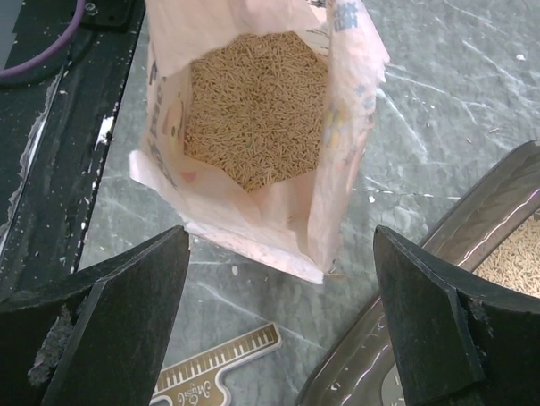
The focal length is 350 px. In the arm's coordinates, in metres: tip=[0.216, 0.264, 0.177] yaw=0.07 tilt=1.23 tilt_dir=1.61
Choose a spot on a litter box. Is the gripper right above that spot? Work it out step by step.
Litter box: at (527, 186)
Where the gripper would land: (278, 243)
Offset right in the image ~ 0.176 m
Offset up in the image ~ 0.056 m
Image right, in the arm's axes = (cos(yaw), sin(yaw)) = (cos(0.07), sin(0.07)) = (0.998, 0.070)
Image up, in the arm's axes = (-sin(yaw), cos(yaw)) = (-0.070, 0.998)
Move = offset right * image right + offset up * image up = 0.176 * (0.998, 0.070) + 0.056 * (-0.070, 0.998) = (0.172, 0.068) m
Goal = tip + move = (0.216, 0.264) + (0.172, 0.068) = (0.388, 0.332) m
Length of the move = sqrt(0.172**2 + 0.068**2) = 0.185 m
Lined up (within 0.02 m)? 0.185 >= 0.02, so no
